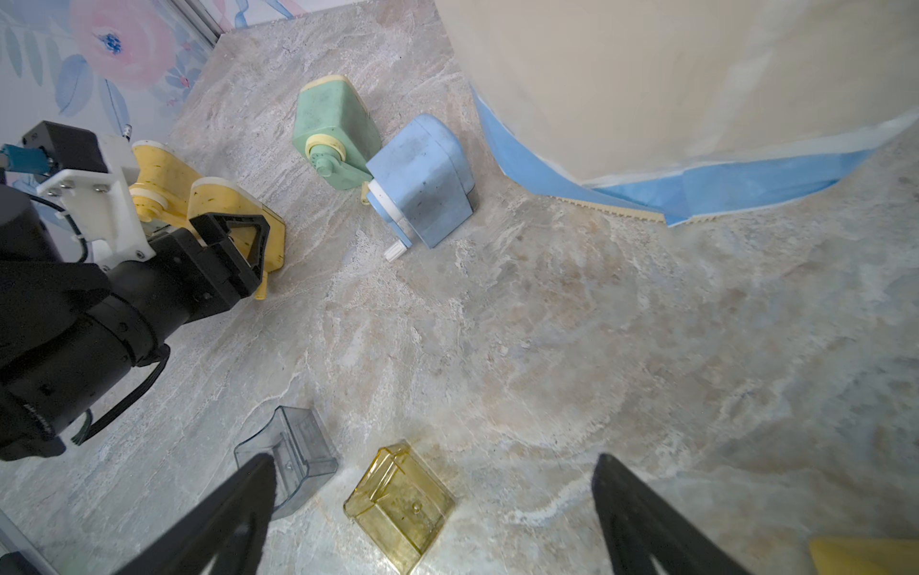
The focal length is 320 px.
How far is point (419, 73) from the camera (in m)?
0.387
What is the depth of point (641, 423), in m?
0.209
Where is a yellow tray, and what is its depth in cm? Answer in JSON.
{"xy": [400, 502], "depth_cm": 23.8}
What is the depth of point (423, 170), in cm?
23.2
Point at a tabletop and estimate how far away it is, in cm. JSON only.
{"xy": [597, 323], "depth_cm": 23.7}
